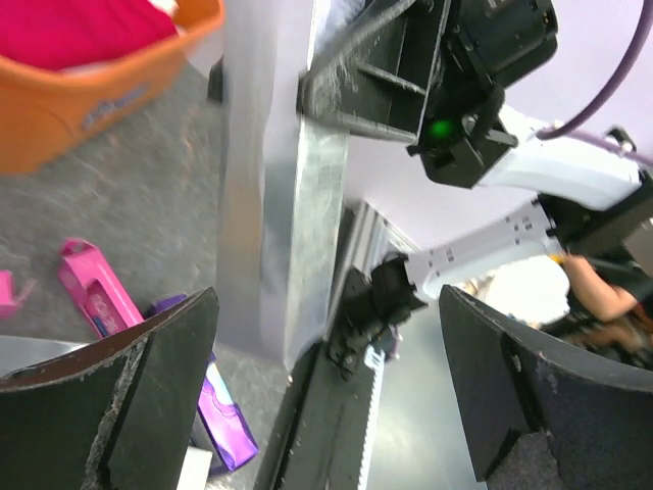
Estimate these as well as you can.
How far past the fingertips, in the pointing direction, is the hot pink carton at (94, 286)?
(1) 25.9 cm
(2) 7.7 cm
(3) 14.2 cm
3
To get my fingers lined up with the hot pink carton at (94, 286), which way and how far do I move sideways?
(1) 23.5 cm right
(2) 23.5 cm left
2
